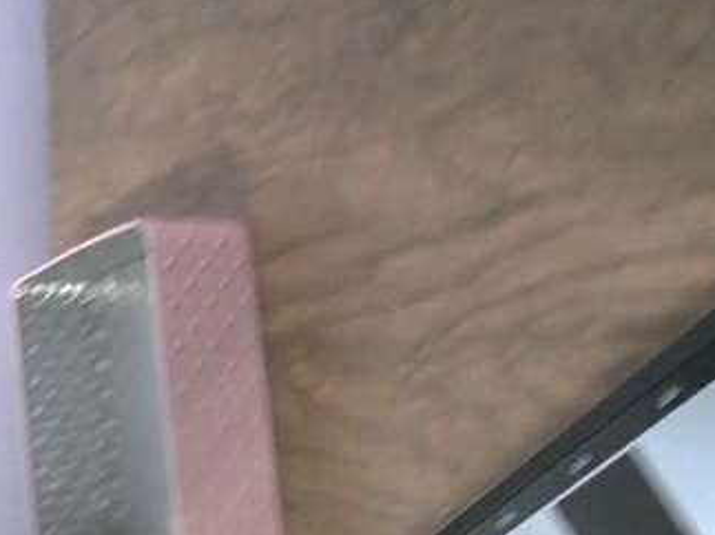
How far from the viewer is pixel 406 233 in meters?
0.31

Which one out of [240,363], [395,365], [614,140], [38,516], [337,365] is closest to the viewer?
[614,140]

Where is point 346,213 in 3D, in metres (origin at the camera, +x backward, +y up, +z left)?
(-0.335, 0.020, 0.005)

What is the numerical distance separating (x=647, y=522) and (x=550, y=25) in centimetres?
14.3

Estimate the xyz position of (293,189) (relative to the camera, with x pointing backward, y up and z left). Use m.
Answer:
(-0.361, 0.032, 0.027)

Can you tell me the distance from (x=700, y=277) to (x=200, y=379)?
0.651ft

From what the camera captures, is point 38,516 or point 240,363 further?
point 38,516

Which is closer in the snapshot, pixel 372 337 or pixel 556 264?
pixel 556 264

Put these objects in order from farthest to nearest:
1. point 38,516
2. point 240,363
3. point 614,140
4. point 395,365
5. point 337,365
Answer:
point 38,516
point 240,363
point 337,365
point 395,365
point 614,140

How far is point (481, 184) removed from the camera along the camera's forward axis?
287 mm

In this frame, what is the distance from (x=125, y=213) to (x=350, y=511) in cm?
22.9

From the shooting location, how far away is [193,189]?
42.1 centimetres

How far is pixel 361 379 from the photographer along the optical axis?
1.075ft

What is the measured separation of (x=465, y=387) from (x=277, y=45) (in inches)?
6.66

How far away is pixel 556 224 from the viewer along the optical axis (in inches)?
10.45

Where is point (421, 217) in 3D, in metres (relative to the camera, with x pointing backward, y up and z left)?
(-0.306, 0.017, -0.021)

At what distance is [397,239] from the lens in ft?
1.03

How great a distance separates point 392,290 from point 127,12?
10.15 inches

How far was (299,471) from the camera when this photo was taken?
0.36 meters

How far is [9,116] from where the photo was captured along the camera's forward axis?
1.984ft

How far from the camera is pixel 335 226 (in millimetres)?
341

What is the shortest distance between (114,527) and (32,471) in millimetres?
59
